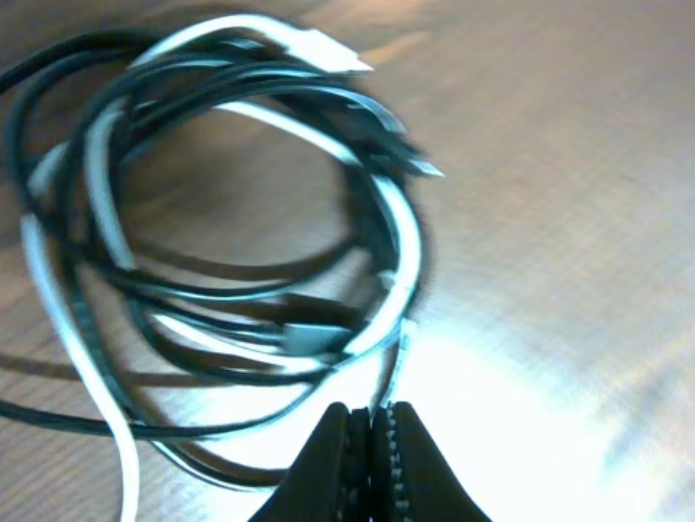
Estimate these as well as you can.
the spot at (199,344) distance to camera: 16.1 cm
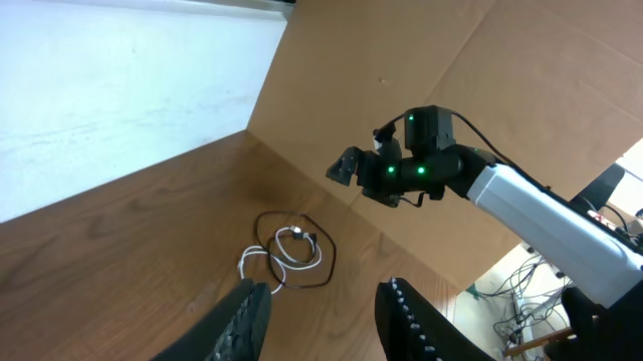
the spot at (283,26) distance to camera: 85.4 cm
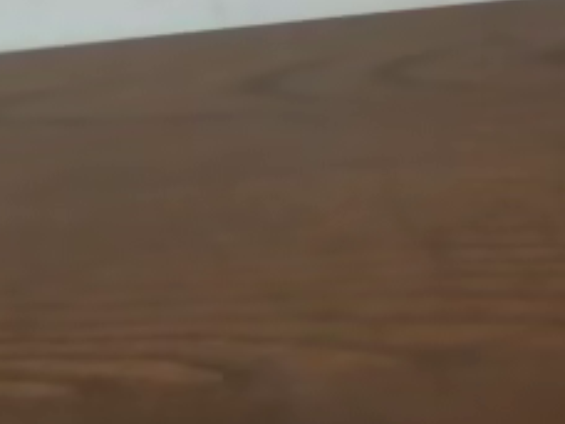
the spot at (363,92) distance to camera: 49.5 cm
